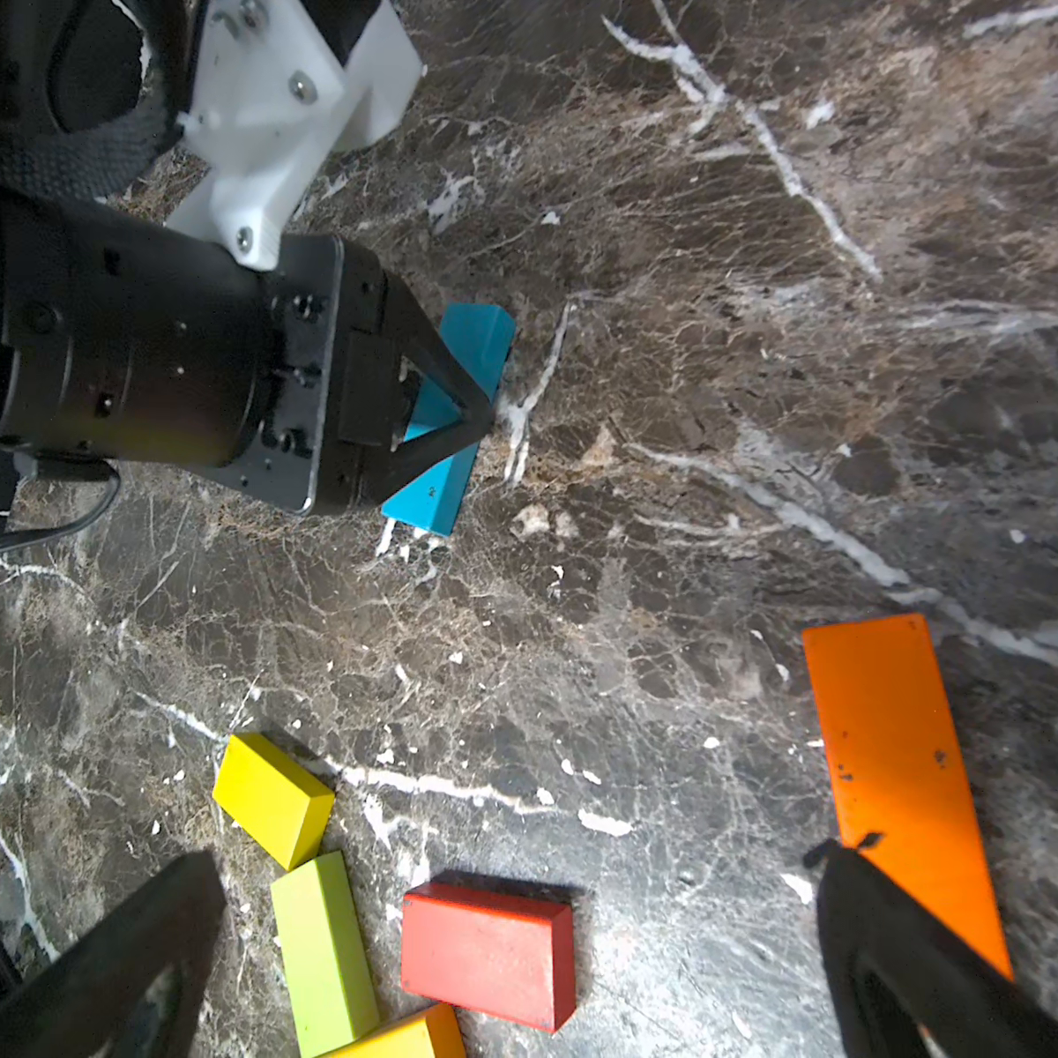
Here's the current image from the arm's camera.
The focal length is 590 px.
Range to the red-orange block at [489, 945]? Measure in inches.
Answer: 7.6 inches
How wide is the pale yellow block at [271, 795], for grasping purposes? Measure in inches.
Answer: 1.5 inches
Say which is nearer to the lens: the pale yellow block at [271, 795] or the orange block at [895, 755].
Answer: The orange block
